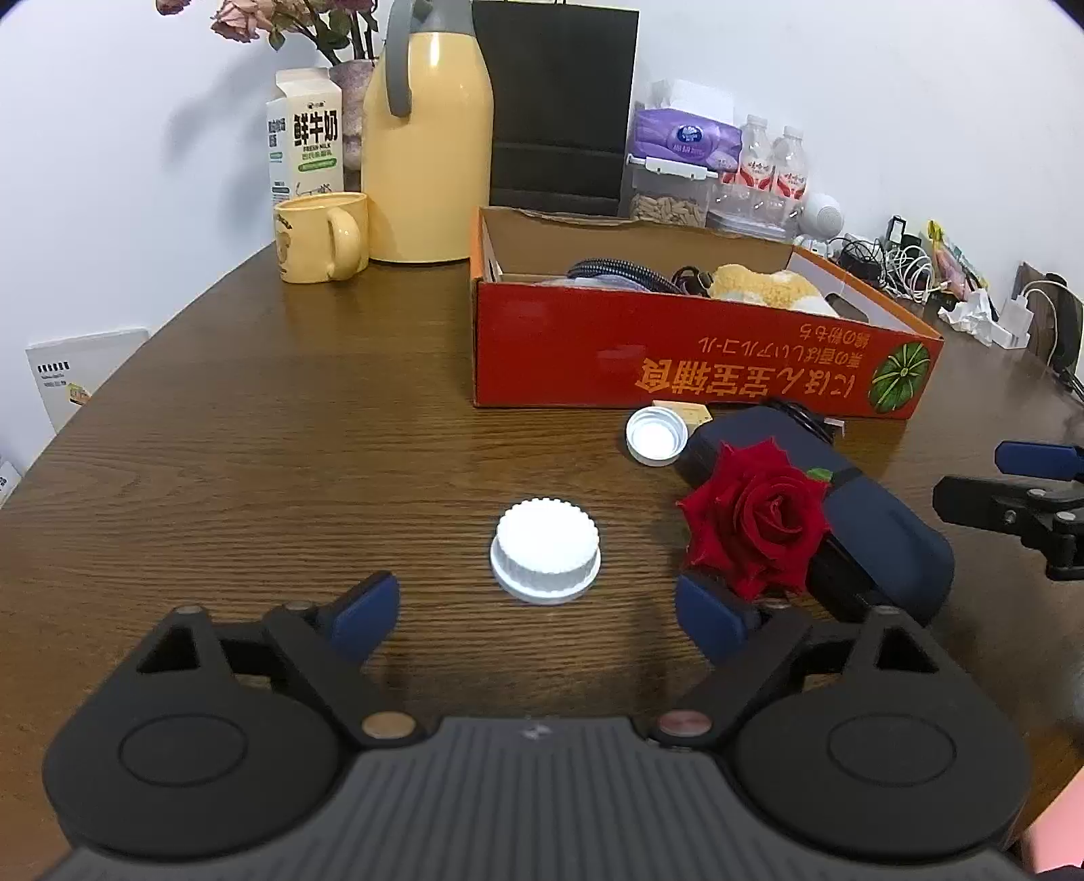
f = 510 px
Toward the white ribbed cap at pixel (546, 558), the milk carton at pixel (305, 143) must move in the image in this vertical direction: down.
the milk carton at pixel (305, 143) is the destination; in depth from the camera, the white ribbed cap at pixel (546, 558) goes farther
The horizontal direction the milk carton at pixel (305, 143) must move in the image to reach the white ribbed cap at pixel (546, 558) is right.
